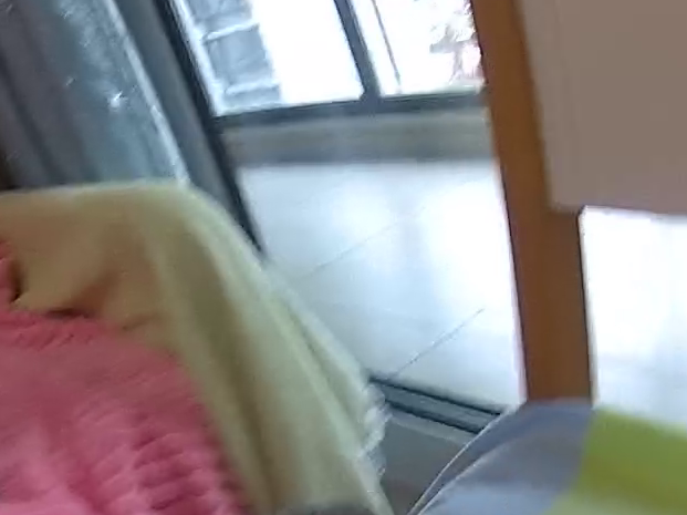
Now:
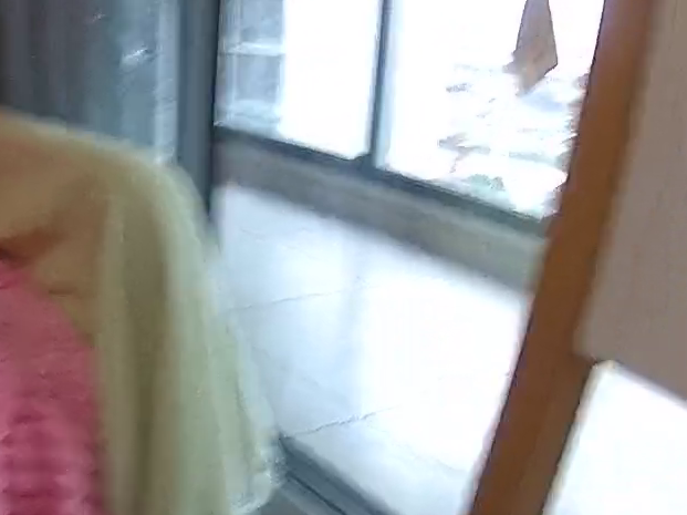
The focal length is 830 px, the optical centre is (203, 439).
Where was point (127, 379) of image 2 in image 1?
[218, 375]
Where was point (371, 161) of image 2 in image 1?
[375, 92]
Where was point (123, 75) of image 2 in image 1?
[115, 118]
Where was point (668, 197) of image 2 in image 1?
[570, 56]
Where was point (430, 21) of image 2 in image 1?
out of view
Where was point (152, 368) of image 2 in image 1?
[235, 358]
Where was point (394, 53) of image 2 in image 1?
out of view
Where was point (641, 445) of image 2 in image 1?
out of view
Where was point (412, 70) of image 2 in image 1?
out of view
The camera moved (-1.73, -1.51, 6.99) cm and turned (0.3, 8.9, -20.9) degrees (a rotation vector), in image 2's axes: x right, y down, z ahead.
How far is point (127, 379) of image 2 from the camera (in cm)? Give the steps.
Same point in image 1: (218, 375)
Lens distortion: small
Corrected for the turn = (218, 375) rotated by (-0.3, -8.9, 20.9) degrees = (113, 365)
Disparity in x = 113 − 127 = -14 px
Pixels from centre = 113 − 203 = -90 px
Depth = (focal length × move right − pixels from centre × move ahead) / disparity = (830 × (-1.73) − (-90) × 6.99) / (-14) = (-1435.9 − (-629.1)) / (-14) = -806.8 / (-14) = 57.6 cm
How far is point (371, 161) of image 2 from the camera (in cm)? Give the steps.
Same point in image 1: (375, 92)
Lens distortion: too large to triangulate
Estimated depth ≈ 278.4 cm
